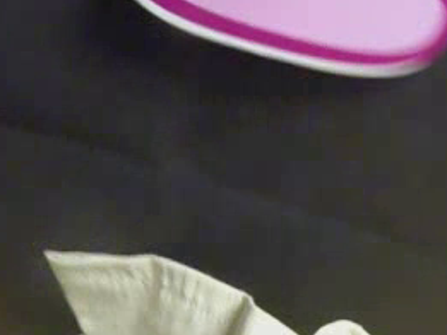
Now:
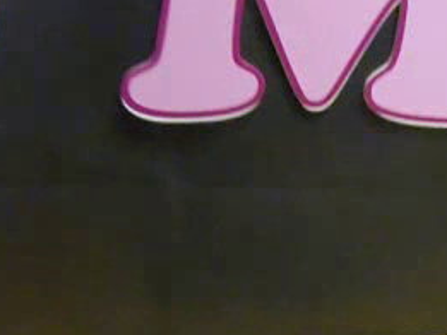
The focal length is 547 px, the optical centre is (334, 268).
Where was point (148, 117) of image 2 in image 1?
[172, 17]
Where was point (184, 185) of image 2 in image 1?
[195, 178]
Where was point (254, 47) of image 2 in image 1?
out of view
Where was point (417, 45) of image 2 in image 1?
out of view
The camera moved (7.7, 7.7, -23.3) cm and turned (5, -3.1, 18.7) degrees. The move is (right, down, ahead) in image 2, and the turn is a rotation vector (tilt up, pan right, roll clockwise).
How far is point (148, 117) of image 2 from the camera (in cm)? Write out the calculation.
In image 1: (172, 17)
Lens distortion: too large to triangulate
Depth by eye ≈ 40.6 cm
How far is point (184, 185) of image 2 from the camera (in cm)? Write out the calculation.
In image 1: (195, 178)
Lens distortion: too large to triangulate
Depth by eye ≈ 45.7 cm
